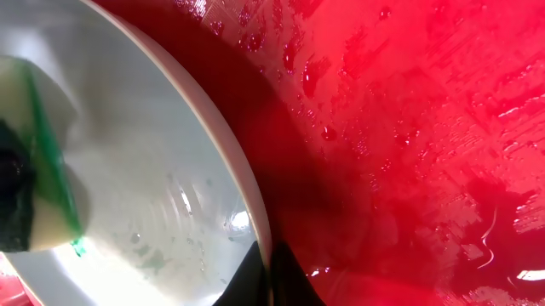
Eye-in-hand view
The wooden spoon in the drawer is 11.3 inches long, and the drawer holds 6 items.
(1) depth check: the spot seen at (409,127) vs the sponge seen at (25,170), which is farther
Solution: sponge
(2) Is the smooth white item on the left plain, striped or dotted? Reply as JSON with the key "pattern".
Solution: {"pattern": "plain"}
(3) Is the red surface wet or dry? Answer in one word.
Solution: Wet
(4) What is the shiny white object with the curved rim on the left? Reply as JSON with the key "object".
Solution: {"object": "plate"}
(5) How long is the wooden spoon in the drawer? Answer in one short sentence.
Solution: The wooden spoon is 11.3 inches long.
